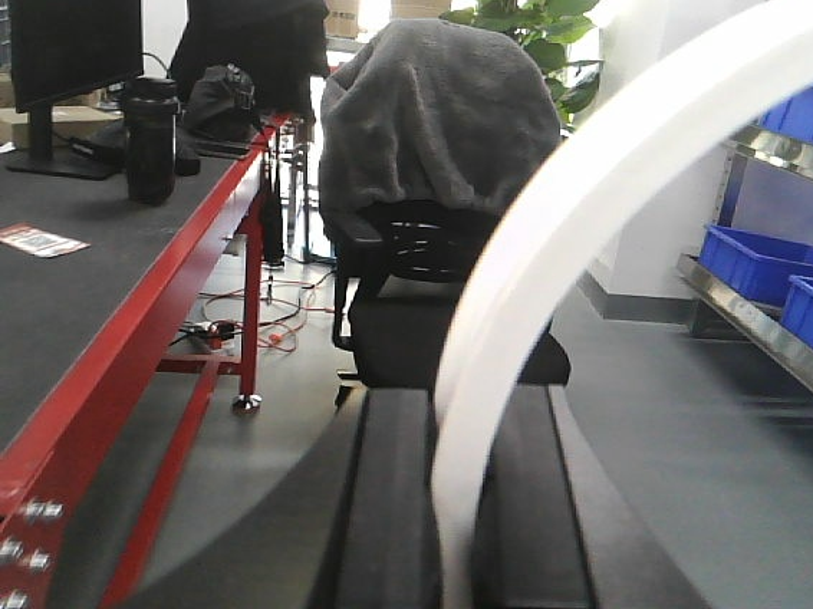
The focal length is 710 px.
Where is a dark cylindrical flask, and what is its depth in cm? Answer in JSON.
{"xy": [151, 135], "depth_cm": 117.2}
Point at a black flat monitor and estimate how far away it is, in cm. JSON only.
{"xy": [72, 13], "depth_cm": 123.6}
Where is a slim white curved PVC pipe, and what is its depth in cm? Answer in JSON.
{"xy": [690, 84], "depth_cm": 7.7}
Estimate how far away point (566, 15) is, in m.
2.802
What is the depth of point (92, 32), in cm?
132.4
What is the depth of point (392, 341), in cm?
162.1
